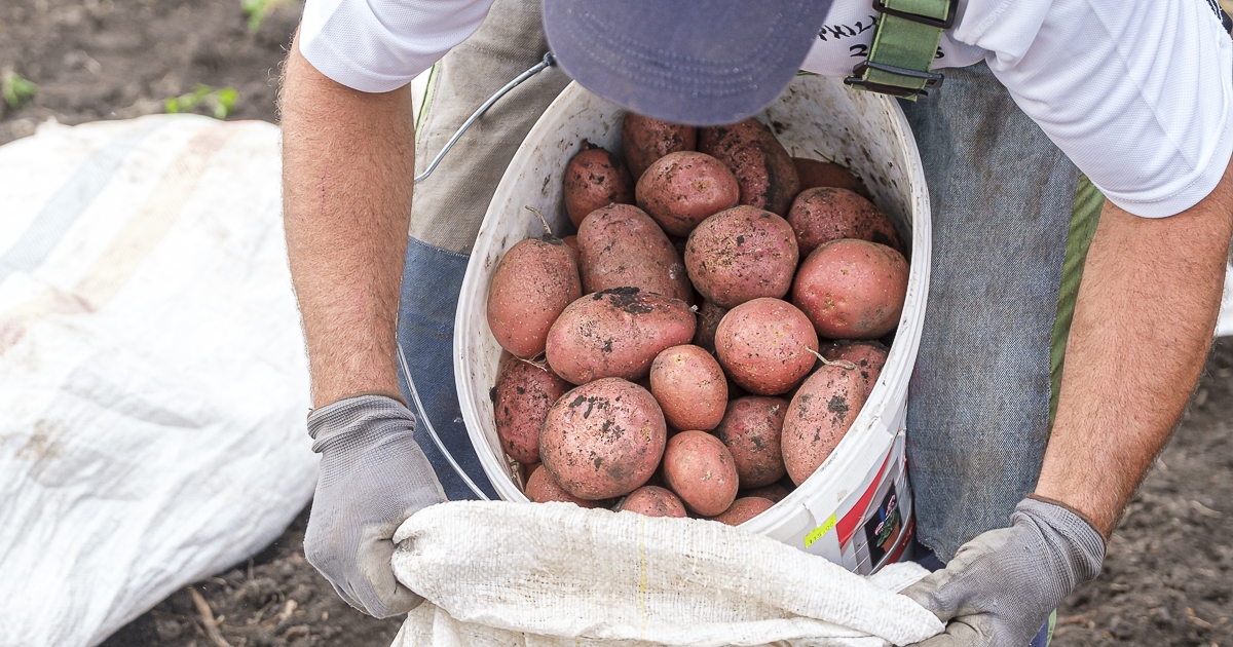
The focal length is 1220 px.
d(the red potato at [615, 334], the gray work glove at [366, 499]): 19.3cm.
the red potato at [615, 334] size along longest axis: 10.2cm.
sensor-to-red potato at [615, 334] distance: 81.2cm.
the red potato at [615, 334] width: 6.2cm.
